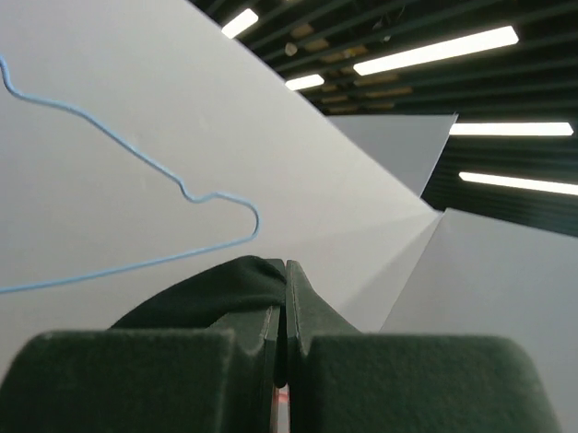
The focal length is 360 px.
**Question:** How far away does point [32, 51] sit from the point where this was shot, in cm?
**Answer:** About 46.8 cm

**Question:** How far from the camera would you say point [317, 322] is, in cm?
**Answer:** About 8.2 cm

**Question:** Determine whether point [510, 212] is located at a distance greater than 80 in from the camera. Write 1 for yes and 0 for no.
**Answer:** 1

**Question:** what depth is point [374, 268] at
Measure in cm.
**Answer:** About 81.4 cm

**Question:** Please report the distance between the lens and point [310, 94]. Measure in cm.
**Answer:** About 359.6 cm

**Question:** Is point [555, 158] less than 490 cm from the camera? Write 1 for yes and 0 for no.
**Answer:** 1

